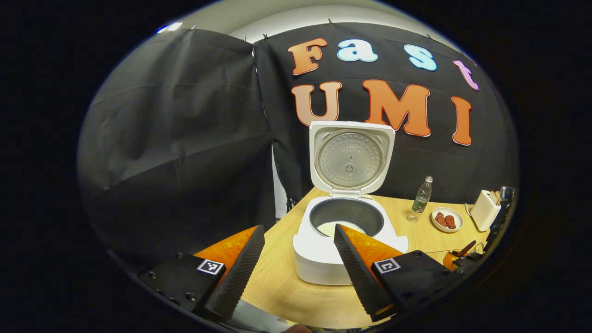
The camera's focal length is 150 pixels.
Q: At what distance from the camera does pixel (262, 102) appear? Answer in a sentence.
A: In camera coordinates, pixel (262, 102) has a depth of 102.0 centimeters.
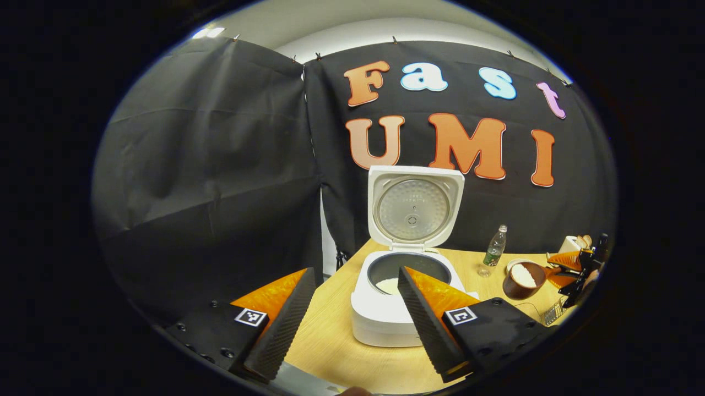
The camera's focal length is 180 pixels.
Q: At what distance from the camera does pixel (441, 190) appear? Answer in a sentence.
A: In camera coordinates, pixel (441, 190) has a depth of 39.7 centimeters.
